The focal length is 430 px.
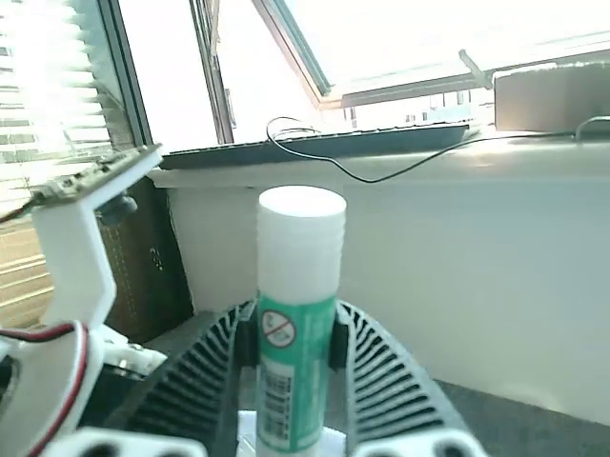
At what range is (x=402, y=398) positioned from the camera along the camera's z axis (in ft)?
0.29

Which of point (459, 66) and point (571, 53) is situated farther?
point (459, 66)

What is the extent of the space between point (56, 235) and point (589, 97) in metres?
0.36

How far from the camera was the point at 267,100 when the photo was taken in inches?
37.02

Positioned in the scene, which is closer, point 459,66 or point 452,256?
point 452,256

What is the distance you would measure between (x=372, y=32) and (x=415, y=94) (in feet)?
0.49

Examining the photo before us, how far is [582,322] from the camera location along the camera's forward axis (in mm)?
399

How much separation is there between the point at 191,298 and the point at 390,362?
0.74 metres

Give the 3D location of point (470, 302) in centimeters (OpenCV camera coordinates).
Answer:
(16.5, 7.8, 46.0)

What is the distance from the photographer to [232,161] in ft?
1.82

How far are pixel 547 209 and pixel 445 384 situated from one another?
9.28 inches

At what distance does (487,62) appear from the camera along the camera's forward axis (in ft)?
2.55

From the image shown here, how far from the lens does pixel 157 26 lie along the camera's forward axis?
728mm

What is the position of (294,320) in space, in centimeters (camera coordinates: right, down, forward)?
(-0.5, 2.4, 11.0)

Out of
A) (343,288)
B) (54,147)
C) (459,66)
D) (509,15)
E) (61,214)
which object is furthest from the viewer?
(459,66)

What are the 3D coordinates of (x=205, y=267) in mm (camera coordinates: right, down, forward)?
(-189, 65, 736)

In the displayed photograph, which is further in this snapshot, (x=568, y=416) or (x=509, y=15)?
(x=509, y=15)

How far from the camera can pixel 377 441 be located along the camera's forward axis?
77 mm

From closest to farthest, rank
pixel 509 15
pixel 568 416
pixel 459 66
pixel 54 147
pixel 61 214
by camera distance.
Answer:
pixel 61 214
pixel 568 416
pixel 54 147
pixel 509 15
pixel 459 66

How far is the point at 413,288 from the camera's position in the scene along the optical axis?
1.633 ft

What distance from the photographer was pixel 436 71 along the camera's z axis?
2.742ft

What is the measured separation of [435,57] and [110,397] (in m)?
0.85

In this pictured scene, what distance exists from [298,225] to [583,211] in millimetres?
356
